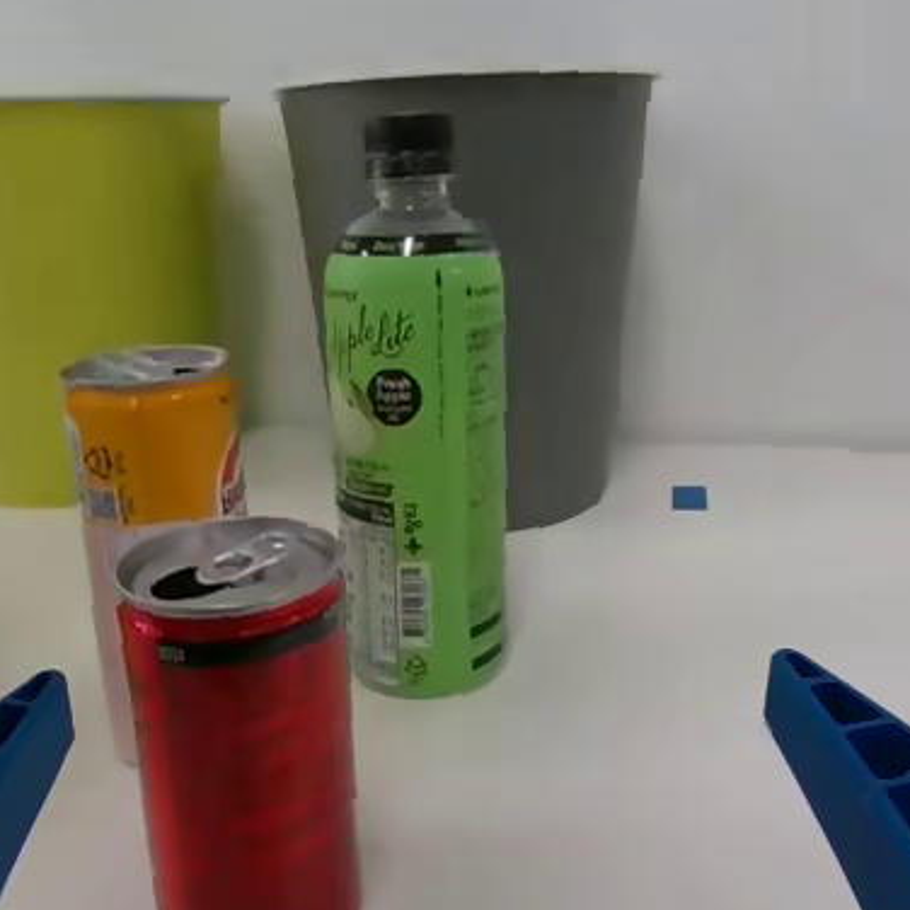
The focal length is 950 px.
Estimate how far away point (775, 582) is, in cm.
43.4
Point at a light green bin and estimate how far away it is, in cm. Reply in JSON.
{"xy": [52, 279], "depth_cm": 51.1}
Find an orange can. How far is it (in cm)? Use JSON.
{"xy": [153, 475], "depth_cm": 28.3}
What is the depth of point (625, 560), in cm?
46.3
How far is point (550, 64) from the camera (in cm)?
58.7
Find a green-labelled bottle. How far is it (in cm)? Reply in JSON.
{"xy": [415, 422], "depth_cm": 32.0}
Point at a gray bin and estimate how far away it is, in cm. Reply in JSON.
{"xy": [548, 269], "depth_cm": 46.1}
